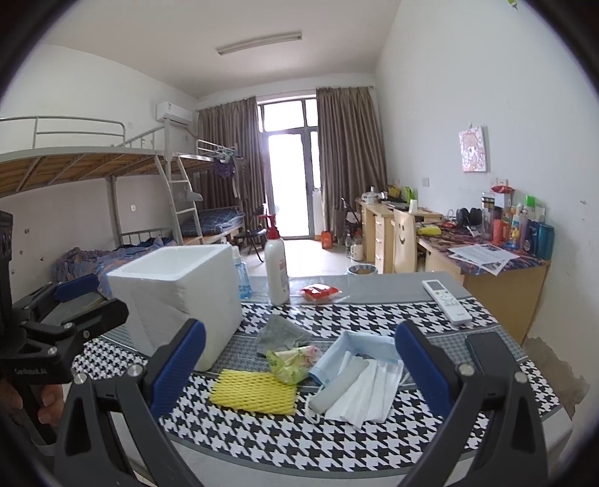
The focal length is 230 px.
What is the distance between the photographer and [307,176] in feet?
12.892

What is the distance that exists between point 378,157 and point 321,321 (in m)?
3.756

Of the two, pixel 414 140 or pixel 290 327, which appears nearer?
pixel 290 327

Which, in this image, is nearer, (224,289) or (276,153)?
(224,289)

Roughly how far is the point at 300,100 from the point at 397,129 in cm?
196.4

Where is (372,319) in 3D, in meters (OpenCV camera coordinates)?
(0.142, 0.126, 0.425)

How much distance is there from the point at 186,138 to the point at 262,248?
8.302 feet

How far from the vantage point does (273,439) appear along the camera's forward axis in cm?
19.7

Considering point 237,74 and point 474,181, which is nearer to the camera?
point 474,181

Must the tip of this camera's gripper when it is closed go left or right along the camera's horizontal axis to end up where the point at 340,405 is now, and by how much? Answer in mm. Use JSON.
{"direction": "right", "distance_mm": 49}

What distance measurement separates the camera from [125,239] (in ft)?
7.411

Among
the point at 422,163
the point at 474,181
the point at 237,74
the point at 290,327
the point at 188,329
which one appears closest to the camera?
the point at 188,329

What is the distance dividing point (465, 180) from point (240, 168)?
338.3 centimetres

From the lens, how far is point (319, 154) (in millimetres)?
3641

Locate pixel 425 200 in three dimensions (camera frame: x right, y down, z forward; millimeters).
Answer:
(1301, -571, 2083)

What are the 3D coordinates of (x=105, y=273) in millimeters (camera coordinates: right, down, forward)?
(-1328, 125, 1140)

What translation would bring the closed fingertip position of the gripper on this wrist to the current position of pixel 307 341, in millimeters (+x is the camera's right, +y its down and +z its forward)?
(12, 109, 243)

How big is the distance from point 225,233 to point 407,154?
9.017 ft

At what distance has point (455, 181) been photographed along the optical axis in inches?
56.43

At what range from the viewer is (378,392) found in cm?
24.7

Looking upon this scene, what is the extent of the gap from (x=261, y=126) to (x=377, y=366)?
14.128 ft

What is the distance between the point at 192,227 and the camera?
3135 mm

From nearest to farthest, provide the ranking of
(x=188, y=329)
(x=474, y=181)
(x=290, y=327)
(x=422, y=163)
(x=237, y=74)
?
(x=188, y=329) → (x=290, y=327) → (x=474, y=181) → (x=422, y=163) → (x=237, y=74)

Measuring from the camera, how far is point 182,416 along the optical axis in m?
0.218

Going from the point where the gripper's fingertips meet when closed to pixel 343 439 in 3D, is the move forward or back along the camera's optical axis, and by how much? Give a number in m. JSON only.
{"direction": "forward", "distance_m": 0.062}

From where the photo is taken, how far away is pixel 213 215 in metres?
3.642

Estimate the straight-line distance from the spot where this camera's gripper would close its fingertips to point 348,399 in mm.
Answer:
191
